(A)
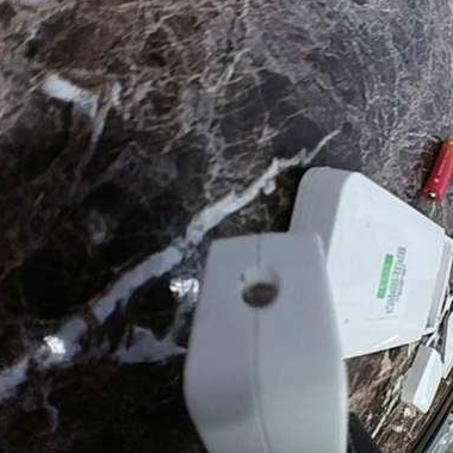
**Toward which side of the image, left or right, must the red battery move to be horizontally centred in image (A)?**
left

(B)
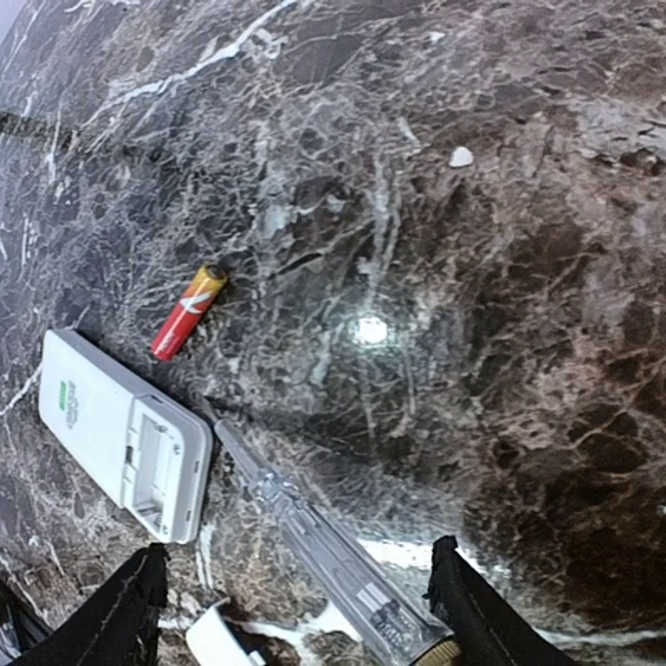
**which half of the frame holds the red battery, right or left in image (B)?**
left

